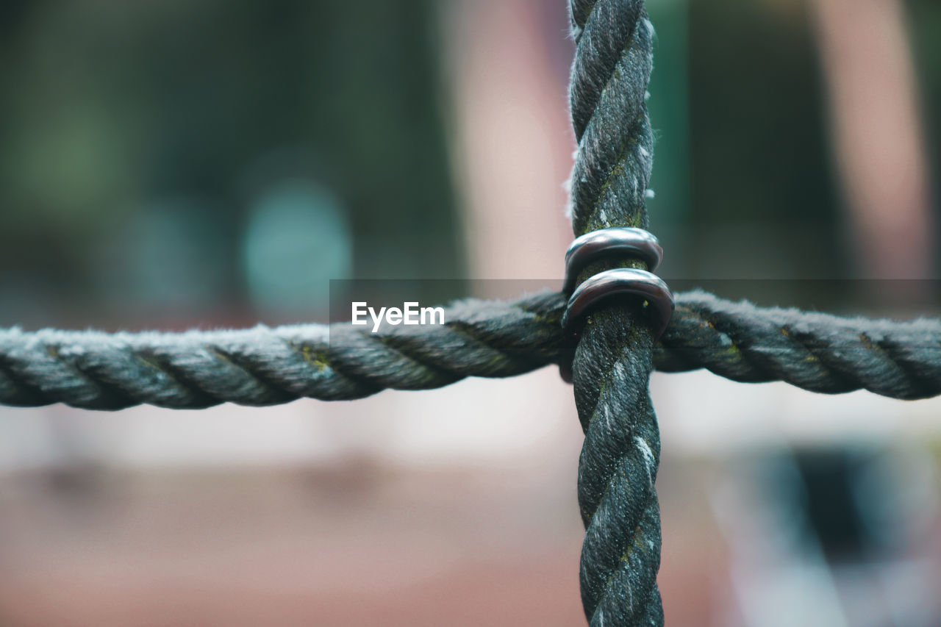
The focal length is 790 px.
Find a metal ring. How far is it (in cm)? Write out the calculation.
Pixel: (617, 288)
Endpoints: (562, 325), (662, 281)
Apparent size = sqrt((662 - 562)^2 + (325 - 281)^2) = 109 px
Real size ≈ 2.2 cm
Depth = focal length * real size / apparent size = 790 * 2.2 / 109 = 15.9 cm
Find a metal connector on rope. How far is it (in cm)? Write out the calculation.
Pixel: (614, 280)
Endpoints: (559, 364), (655, 238)
Apparent size = sqrt((655 - 559)^2 + (364 - 238)^2) = 158 px
Real size ≈ 3.2 cm
Depth = focal length * real size / apparent size = 790 * 3.2 / 158 = 16.0 cm
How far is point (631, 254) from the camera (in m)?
0.163
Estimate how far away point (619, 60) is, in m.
0.172
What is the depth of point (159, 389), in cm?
18.9
